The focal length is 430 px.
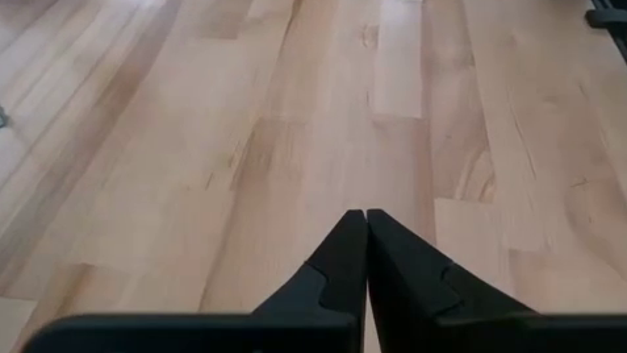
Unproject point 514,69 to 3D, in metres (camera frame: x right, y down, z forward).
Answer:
(0.193, -0.103, 0.396)

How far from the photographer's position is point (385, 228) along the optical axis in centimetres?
9.2

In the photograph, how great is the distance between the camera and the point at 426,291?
6.5cm

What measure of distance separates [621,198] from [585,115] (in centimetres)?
8.8

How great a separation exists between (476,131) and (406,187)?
88 millimetres

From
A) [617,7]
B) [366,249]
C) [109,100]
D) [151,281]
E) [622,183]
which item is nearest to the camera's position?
[366,249]

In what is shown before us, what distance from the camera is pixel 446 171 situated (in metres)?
0.318

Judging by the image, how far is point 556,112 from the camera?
359 mm

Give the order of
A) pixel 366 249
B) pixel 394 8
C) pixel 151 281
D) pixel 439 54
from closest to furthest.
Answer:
pixel 366 249, pixel 151 281, pixel 439 54, pixel 394 8

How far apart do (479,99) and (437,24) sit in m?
0.121

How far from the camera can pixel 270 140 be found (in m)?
0.339

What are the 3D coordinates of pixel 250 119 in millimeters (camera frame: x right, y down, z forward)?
(-52, -47, 352)

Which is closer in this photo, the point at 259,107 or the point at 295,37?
the point at 259,107

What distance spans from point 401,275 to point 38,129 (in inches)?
14.34

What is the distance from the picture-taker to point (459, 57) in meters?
0.407

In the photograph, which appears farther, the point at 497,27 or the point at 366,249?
the point at 497,27

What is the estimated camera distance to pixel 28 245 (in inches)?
11.04

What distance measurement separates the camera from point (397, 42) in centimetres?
42.0

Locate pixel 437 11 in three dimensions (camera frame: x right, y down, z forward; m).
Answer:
(0.137, -0.183, 0.458)

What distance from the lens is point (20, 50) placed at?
40.9cm

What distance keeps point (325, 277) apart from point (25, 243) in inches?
11.19

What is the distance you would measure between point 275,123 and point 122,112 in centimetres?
12.8
